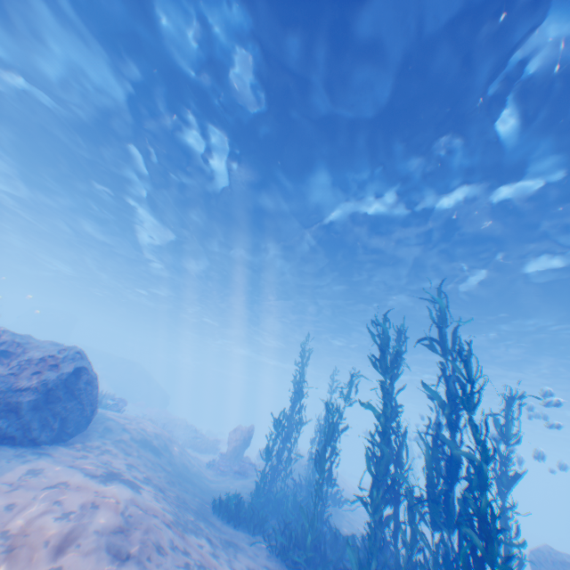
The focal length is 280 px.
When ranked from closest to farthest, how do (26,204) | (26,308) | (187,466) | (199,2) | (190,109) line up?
(199,2)
(190,109)
(187,466)
(26,204)
(26,308)

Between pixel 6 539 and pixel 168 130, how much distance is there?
1307 centimetres

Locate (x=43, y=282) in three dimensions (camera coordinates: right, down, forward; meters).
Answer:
(-35.93, -0.33, 42.34)

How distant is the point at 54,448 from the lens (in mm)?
8047

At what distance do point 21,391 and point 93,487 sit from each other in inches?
159

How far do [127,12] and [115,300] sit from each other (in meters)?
38.0

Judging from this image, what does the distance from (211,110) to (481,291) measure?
641 inches

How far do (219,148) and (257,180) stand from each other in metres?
2.10

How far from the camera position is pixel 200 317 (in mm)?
35719

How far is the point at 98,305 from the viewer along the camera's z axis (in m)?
45.3

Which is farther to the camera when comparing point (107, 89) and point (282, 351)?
point (282, 351)

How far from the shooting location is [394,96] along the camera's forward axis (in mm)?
8750

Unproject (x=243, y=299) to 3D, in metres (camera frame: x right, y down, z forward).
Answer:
(-3.87, 1.37, 26.64)

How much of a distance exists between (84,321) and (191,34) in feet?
232

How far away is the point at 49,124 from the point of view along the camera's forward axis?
13727mm

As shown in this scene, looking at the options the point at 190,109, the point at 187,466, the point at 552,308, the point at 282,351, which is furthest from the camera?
the point at 282,351

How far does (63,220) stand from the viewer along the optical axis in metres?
22.4

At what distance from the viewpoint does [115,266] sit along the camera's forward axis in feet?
92.6

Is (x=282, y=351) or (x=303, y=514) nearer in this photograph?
(x=303, y=514)

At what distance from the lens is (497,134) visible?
8883mm

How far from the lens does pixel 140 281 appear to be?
1187 inches

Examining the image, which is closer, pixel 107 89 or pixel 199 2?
pixel 199 2

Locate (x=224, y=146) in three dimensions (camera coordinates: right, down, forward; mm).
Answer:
(-2548, -5869, 12078)
